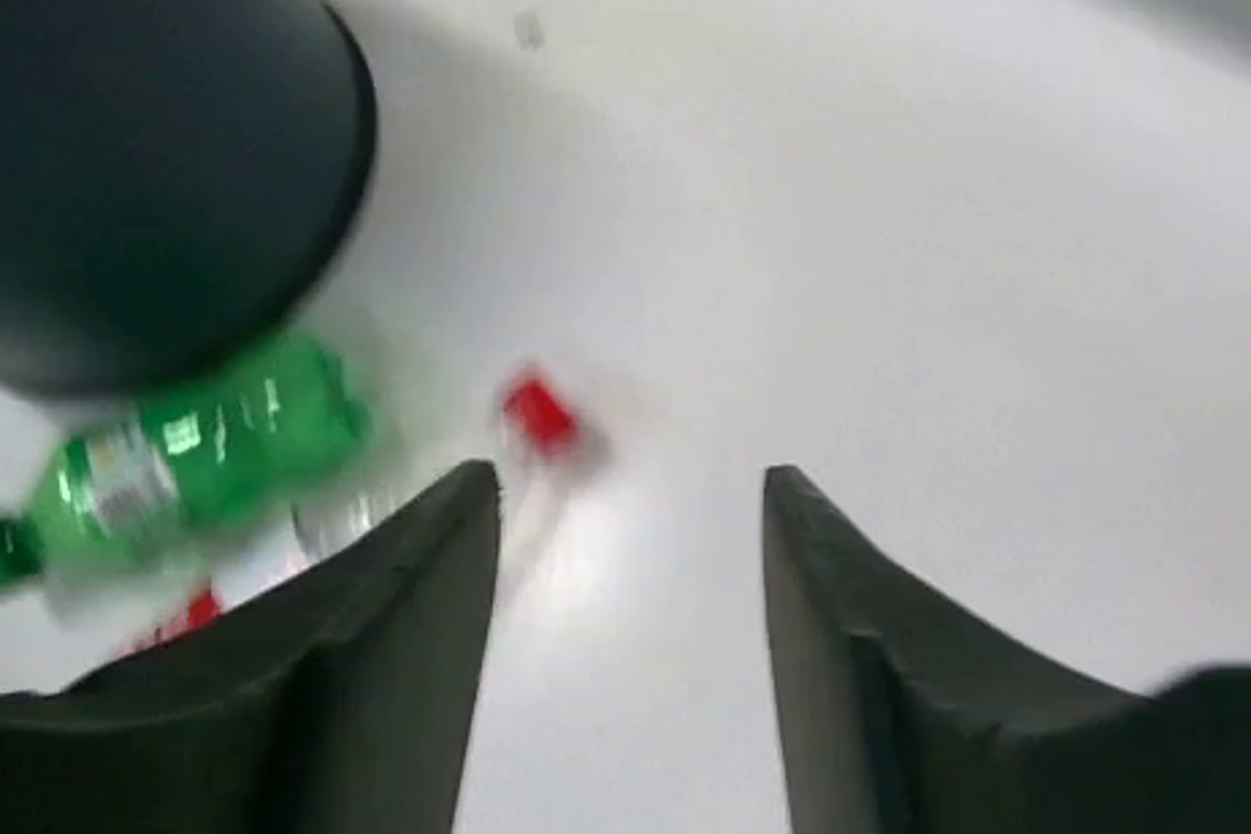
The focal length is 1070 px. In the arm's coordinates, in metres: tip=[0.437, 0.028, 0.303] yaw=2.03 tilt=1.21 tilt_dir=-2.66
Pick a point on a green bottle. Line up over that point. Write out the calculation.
Green bottle: pixel (207, 450)
Where the gripper would land: (697, 640)
Gap right in the picture ~ -0.181 m
Gap up in the picture ~ 0.063 m
Picture right, in the arm's axes = (cos(yaw), sin(yaw)) = (cos(2.03), sin(2.03)) = (-0.443, 0.896)
Picture up, in the arm's axes = (-sin(yaw), cos(yaw)) = (-0.896, -0.443)
Move = gap right * picture right + gap up * picture up = -0.181 * (-0.443, 0.896) + 0.063 * (-0.896, -0.443) = (0.024, -0.190) m
Goal = tip + move = (0.437, 0.028) + (0.024, -0.190) = (0.461, -0.162) m
Distance to move = sqrt(0.024**2 + (-0.190)**2) = 0.192 m
Lined up before moving (within 0.02 m)? 0.192 >= 0.02, so no
